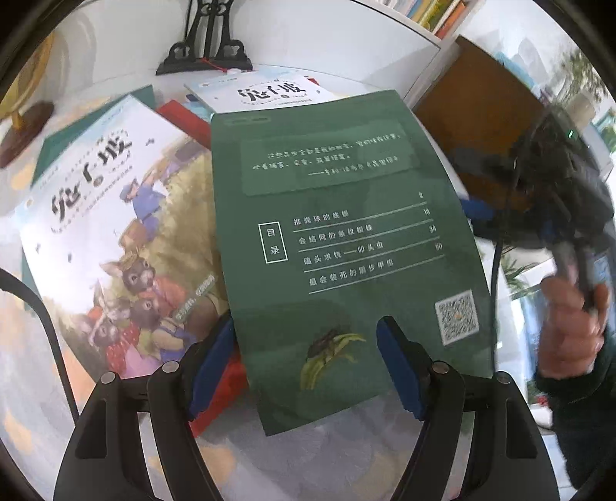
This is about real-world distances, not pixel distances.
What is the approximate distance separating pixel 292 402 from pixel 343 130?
0.556 ft

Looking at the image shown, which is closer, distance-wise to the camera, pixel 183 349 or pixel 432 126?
pixel 183 349

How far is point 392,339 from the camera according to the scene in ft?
0.284

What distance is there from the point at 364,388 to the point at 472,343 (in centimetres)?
7.0

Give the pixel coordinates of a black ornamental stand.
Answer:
[208,46]

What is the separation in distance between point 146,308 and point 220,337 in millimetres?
46

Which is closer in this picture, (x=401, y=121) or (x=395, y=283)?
(x=395, y=283)

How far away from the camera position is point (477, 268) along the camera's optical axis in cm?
11.6

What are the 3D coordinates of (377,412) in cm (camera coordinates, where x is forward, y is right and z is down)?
(13.3, 4.9, 10.7)

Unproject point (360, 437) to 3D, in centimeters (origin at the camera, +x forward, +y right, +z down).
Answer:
(12.2, 3.7, 12.1)

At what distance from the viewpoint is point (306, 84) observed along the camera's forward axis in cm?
23.6

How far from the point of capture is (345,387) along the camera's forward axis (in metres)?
0.107

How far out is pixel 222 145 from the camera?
13.2 centimetres

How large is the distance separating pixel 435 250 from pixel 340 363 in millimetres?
80

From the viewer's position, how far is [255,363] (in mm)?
106

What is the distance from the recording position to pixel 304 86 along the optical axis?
23.2cm

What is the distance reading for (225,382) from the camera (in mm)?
102

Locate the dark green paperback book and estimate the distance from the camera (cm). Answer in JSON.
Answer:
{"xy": [347, 239], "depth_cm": 12.4}

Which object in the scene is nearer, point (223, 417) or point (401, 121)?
point (223, 417)
